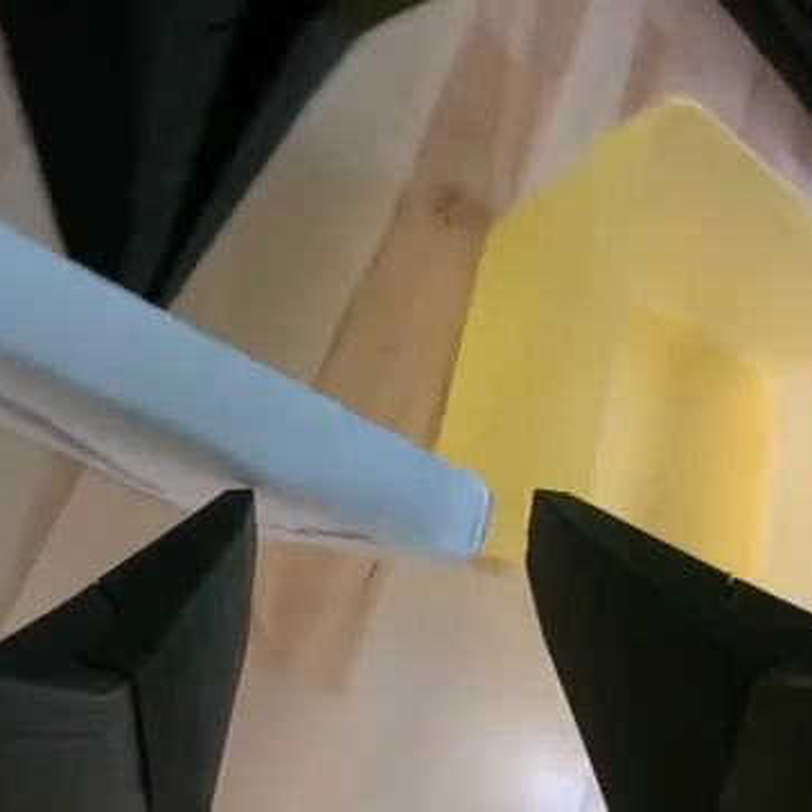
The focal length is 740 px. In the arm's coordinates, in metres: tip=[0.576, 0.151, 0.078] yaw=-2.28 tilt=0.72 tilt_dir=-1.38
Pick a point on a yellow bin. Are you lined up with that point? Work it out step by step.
Yellow bin: at (747, 429)
Where the gripper would land if lowered vertically: (221, 535)
Error right in the image ≈ 0.218 m
Error up in the image ≈ 0.044 m
Image right, in the arm's axes = (cos(yaw), sin(yaw)) = (cos(-2.28), sin(-2.28)) = (-0.651, -0.759)
Image up, in the arm's axes = (-sin(yaw), cos(yaw)) = (0.759, -0.651)
Move = error right · image right + error up · image up = 0.218 · (-0.651, -0.759) + 0.044 · (0.759, -0.651) = (-0.109, -0.194) m
Goal = tip + move = (0.576, 0.151) + (-0.109, -0.194) = (0.467, -0.043) m
Length of the move = √((-0.109)² + (-0.194)²) = 0.223 m
Lined up (within 0.02 m)? 0.223 ≥ 0.02, so no
